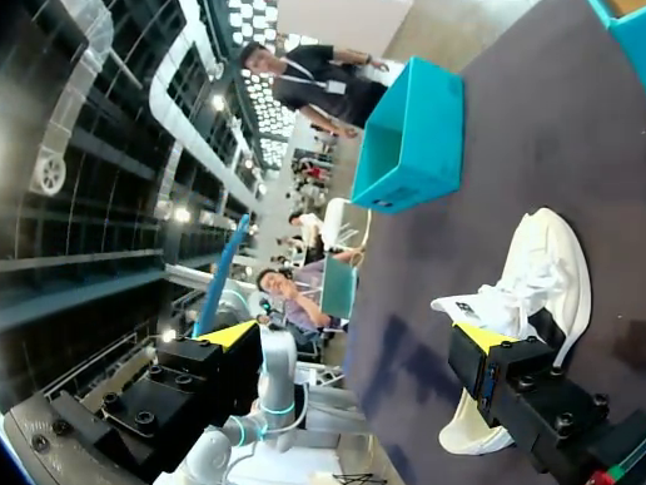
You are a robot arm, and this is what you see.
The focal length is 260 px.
The segment joining the surface at <297, 8> and the shoe at pixel <527, 286> has a length of 6.1 m.
Measured from the camera, the farther of the shoe at pixel <527, 286> and the surface at <297, 8> is the surface at <297, 8>.
The range from the camera to the surface at <242, 193> is 7.7 m.
Looking at the surface at <481, 139> and the surface at <348, 265>, the one further back is the surface at <348, 265>.
The surface at <157, 135> appears at a camera distance of 4.8 m.
Comparing the surface at <254, 16> and the surface at <521, 127>, the smaller distance from the camera belongs to the surface at <521, 127>.
Taking depth into account, the surface at <242, 193> and the surface at <254, 16> are 5.1 m apart.
